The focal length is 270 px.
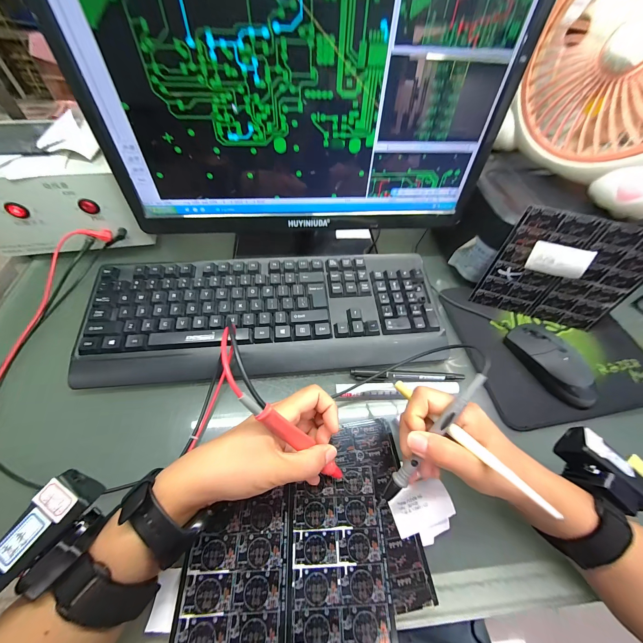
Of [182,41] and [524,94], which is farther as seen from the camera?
[524,94]

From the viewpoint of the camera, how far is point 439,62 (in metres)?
0.264

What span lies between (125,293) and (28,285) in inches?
7.48

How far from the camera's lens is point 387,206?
370mm

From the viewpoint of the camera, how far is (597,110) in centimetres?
29.8

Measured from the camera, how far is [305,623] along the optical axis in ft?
0.674

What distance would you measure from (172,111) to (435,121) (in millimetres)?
278

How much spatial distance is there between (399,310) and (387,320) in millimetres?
22

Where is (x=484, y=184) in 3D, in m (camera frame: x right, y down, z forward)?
(0.217, -0.181, 0.360)

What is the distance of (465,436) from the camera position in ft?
0.696

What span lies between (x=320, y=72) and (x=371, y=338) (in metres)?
0.282

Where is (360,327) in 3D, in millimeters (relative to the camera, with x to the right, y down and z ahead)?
(48, 8, 335)

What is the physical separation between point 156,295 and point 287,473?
0.863ft

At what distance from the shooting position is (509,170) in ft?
1.235

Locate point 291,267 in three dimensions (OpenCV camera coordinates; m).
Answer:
(-0.041, -0.073, 0.367)

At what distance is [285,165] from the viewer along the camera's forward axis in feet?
1.669

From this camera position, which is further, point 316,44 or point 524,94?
point 524,94

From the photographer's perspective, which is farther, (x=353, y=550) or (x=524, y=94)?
(x=524, y=94)

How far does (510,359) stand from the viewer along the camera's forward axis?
34.8 cm

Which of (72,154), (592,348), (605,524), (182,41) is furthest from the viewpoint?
(592,348)

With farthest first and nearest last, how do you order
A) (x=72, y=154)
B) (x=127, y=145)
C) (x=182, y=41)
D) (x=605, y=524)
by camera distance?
(x=72, y=154), (x=127, y=145), (x=182, y=41), (x=605, y=524)

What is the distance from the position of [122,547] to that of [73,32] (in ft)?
1.324

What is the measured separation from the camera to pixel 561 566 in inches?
9.56
